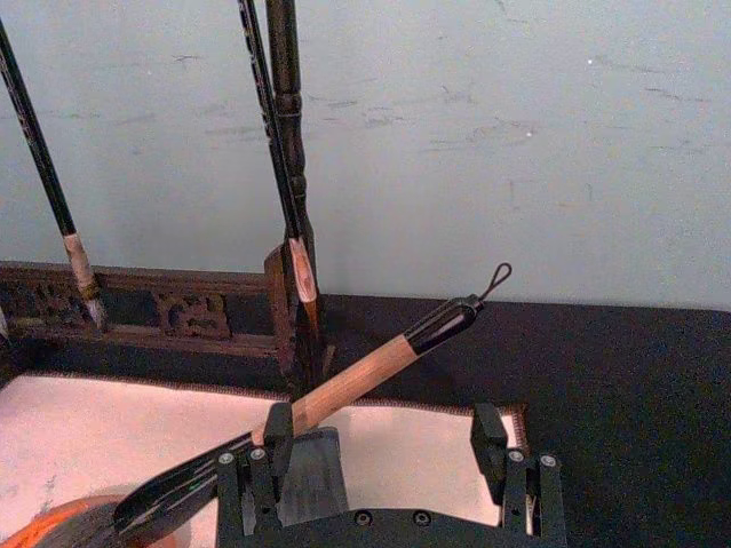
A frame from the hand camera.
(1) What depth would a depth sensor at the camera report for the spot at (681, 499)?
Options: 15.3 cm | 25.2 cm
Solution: 25.2 cm
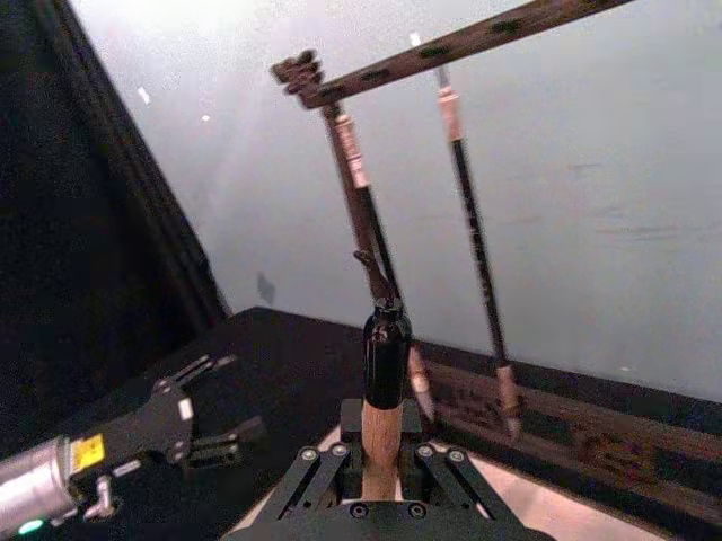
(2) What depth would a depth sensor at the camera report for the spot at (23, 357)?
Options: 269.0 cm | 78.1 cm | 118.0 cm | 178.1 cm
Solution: 78.1 cm
